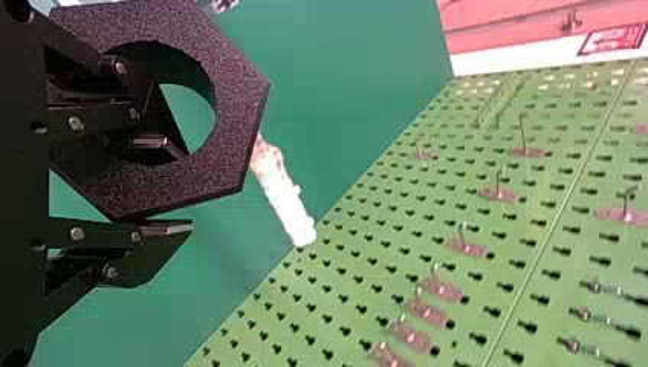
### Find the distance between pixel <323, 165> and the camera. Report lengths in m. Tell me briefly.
The camera is separated from pixel <323, 165> by 0.863 m.

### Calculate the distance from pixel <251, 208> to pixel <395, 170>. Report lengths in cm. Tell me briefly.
The Euclidean distance from pixel <251, 208> to pixel <395, 170> measures 40.3 cm.

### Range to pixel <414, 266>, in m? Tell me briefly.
The z-distance from the camera to pixel <414, 266> is 0.635 m.

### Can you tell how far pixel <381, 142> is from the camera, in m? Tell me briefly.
The depth of pixel <381, 142> is 0.994 m.

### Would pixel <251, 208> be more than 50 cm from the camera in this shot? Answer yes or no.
Yes

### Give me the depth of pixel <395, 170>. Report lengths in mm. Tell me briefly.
The distance from the camera to pixel <395, 170> is 907 mm.

